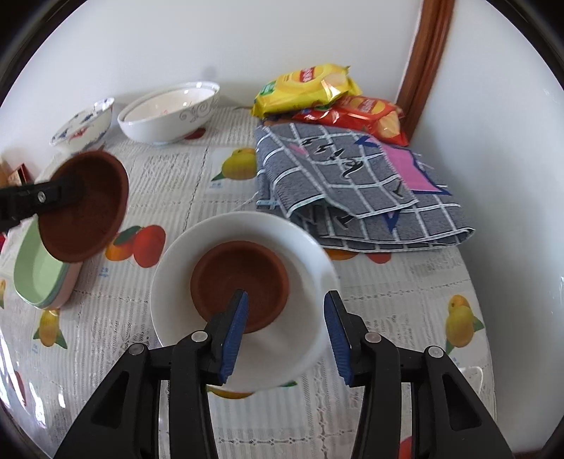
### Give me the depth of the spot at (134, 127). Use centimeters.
approximately 24.0 cm

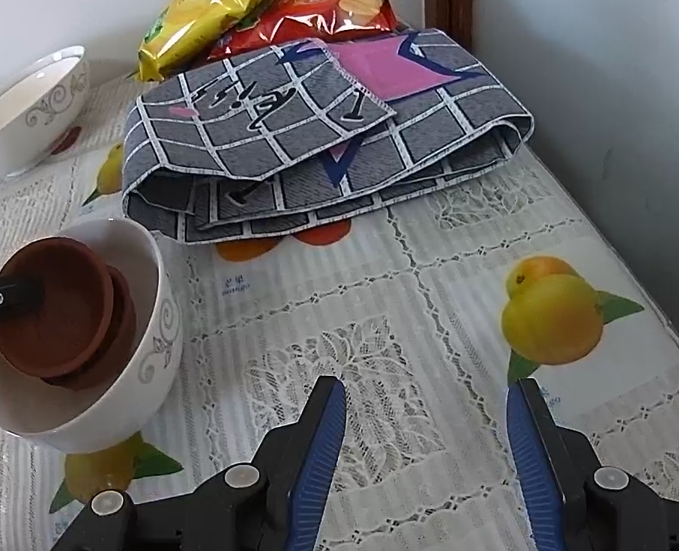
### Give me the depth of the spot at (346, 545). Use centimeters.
approximately 16.6 cm

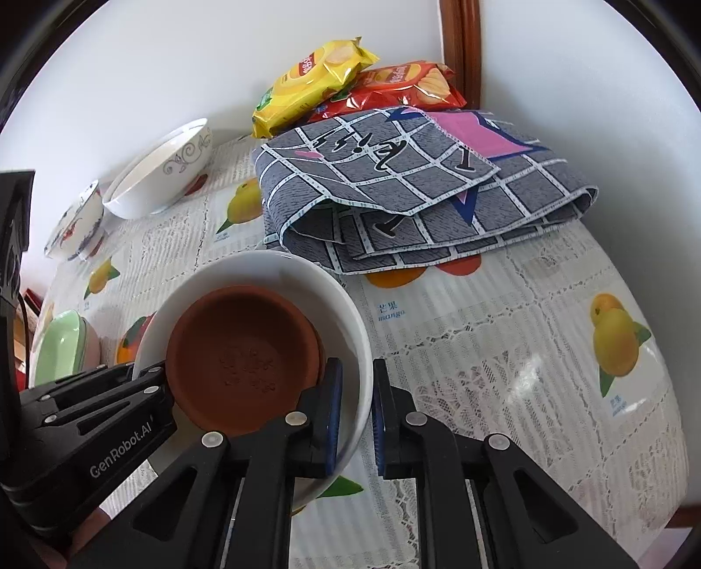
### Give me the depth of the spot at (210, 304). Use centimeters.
approximately 11.7 cm

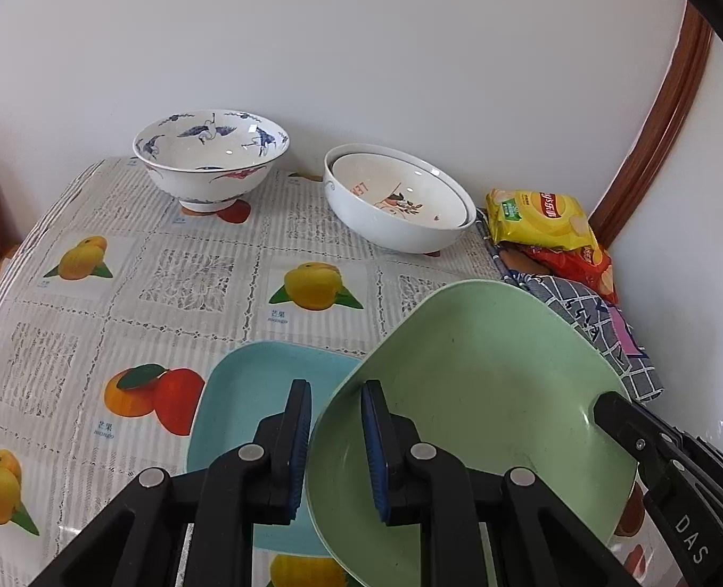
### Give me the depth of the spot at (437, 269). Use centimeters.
approximately 39.4 cm

